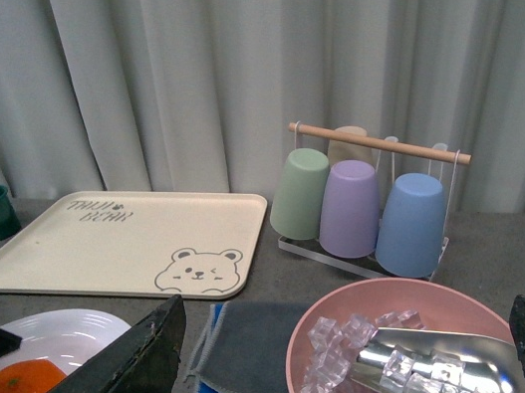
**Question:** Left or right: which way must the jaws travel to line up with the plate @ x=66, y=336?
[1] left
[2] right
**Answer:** 1

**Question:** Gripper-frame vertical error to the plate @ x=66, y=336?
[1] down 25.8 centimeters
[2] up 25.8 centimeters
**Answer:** 1

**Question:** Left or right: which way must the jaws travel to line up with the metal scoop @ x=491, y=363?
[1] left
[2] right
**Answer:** 2

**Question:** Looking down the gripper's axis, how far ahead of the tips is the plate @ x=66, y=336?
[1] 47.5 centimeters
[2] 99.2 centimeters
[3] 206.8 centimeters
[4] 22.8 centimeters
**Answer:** 4

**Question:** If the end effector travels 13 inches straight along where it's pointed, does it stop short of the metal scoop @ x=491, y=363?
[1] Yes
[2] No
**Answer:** 2

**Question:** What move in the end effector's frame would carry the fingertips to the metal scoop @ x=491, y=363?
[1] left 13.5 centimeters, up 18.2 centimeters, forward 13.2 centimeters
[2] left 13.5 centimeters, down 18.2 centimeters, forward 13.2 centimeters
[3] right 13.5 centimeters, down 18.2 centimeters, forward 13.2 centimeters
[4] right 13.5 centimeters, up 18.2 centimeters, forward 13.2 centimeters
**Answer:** 3

